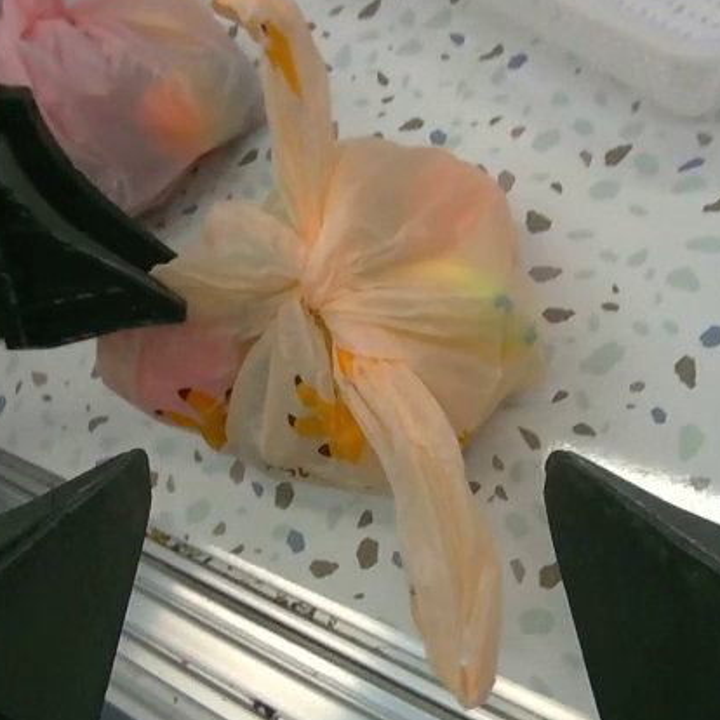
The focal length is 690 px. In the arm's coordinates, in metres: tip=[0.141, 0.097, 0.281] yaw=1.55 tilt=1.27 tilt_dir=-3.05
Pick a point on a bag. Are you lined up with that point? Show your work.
Bag: pixel (360, 327)
Going straight down, the gripper lands at: (489, 553)
Error right in the image ≈ -0.053 m
Error up in the image ≈ 0.111 m
Image right, in the arm's axes = (cos(yaw), sin(yaw)) = (cos(1.55), sin(1.55)) = (0.021, 1.000)
Image up, in the arm's axes = (-sin(yaw), cos(yaw)) = (-1.000, 0.021)
Move = error right * image right + error up * image up = -0.053 * (0.021, 1.000) + 0.111 * (-1.000, 0.021) = (-0.112, -0.051) m
Target = tip + move = (0.141, 0.097) + (-0.112, -0.051) = (0.029, 0.046) m
Distance to move = sqrt((-0.112)^2 + (-0.051)^2) = 0.123 m
Lined up (within 0.02 m)? 0.123 >= 0.02, so no
